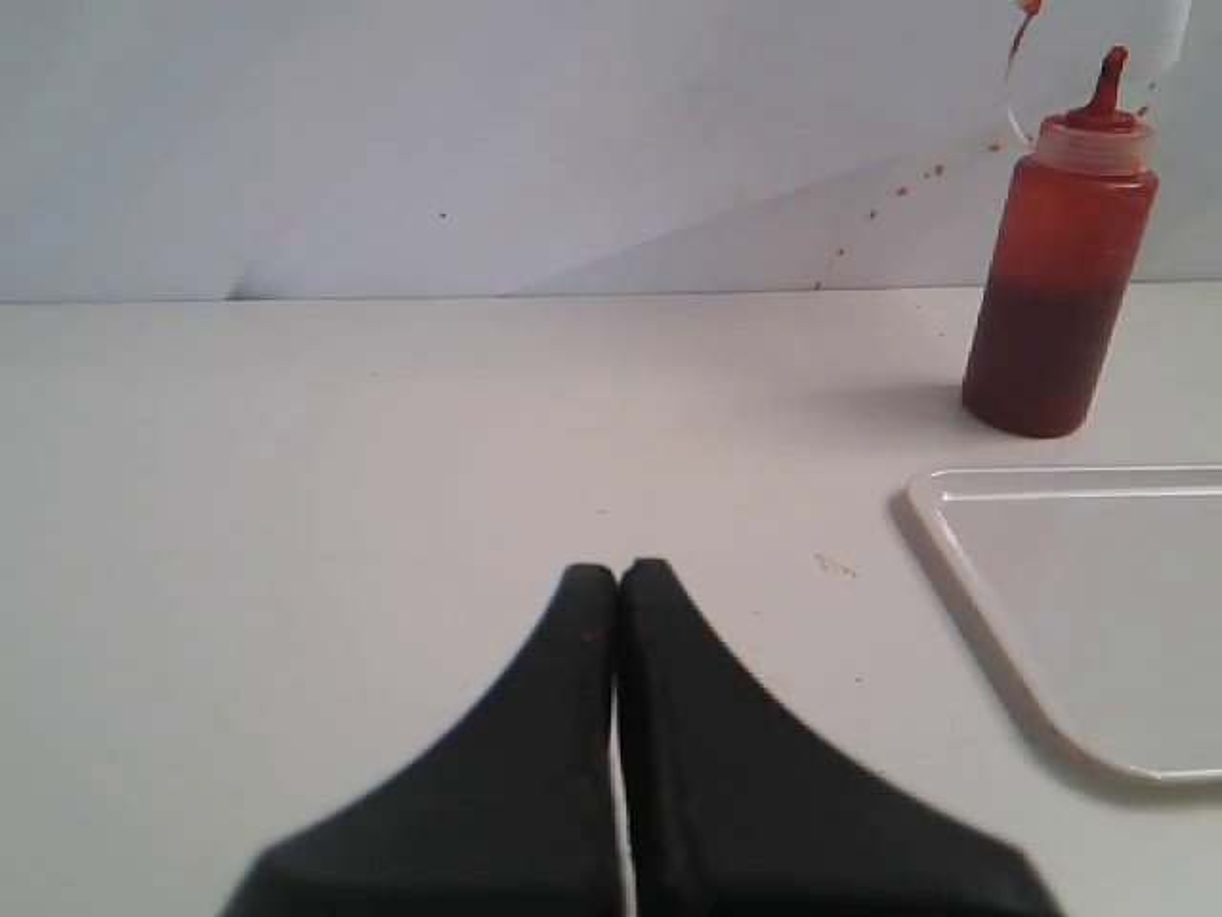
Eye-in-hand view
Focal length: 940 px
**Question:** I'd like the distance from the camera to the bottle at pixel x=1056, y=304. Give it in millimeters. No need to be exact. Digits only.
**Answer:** 500

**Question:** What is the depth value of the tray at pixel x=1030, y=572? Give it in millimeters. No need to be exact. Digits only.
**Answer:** 427

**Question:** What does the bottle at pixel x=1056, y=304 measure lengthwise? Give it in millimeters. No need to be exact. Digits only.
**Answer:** 203

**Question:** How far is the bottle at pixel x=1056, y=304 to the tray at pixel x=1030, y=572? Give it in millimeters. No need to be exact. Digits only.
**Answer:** 155

